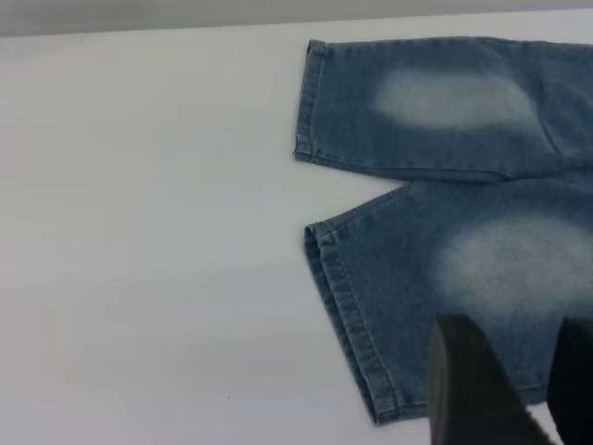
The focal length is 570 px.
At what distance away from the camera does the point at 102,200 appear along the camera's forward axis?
0.522m

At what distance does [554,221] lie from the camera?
1.676 feet

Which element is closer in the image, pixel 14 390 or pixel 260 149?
pixel 14 390

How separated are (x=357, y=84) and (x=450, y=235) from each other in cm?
21.4

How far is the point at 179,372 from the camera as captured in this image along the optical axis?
16.91 inches

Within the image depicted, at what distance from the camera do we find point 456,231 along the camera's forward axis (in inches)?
19.83

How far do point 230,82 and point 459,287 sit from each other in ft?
1.091

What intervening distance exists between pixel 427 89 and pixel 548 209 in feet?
0.614

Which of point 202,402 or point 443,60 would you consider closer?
point 202,402

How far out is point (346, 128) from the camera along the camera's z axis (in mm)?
578

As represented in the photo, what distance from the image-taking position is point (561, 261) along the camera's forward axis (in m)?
0.486

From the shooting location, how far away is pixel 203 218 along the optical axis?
51.4cm

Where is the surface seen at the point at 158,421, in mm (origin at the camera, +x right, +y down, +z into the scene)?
(-103, 136, 408)

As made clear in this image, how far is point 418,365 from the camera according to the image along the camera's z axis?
0.435 m

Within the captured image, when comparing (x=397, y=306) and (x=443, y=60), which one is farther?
(x=443, y=60)

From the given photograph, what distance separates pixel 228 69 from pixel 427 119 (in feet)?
0.747

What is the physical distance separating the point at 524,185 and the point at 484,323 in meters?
0.151

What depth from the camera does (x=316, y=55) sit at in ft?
2.135

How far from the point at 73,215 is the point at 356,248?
0.254 metres

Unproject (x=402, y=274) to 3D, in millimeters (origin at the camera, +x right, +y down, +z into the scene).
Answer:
(84, 38, 480)

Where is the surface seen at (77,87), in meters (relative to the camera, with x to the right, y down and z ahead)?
(-0.240, -0.152, 0.610)
